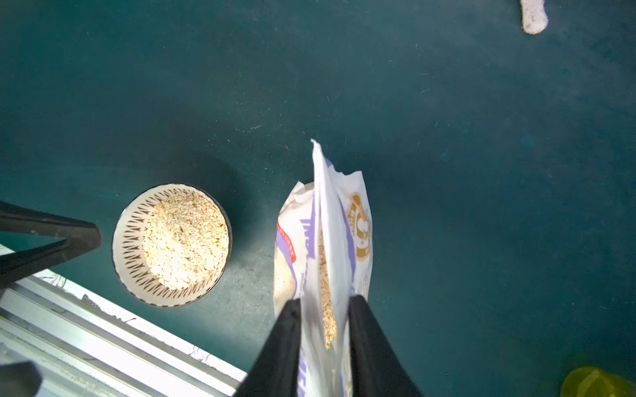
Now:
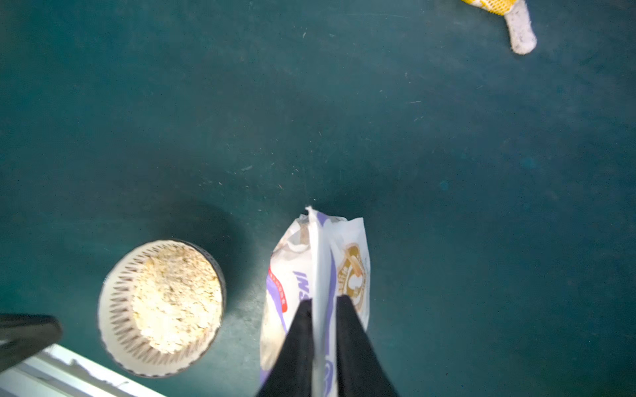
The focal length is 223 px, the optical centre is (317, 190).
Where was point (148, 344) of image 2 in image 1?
[157, 281]
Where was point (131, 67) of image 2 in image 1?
[144, 19]
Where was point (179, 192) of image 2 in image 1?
[188, 146]
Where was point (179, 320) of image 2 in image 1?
[187, 259]
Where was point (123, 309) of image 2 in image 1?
[134, 247]
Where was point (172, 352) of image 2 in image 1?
[180, 289]
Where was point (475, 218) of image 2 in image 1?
[472, 191]
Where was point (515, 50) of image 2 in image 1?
[526, 29]
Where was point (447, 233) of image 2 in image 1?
[444, 202]
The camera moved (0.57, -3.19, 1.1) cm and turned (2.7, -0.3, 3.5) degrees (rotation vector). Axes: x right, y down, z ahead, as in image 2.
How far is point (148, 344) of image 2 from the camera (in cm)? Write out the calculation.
Same point in image 1: (157, 281)
Lens distortion: small, but non-square pixels can throw off triangulation
Depth by eye: about 21.9 cm
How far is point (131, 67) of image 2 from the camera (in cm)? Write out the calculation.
Same point in image 1: (144, 19)
Lens distortion: small, but non-square pixels can throw off triangulation
Depth by eye: about 30.0 cm
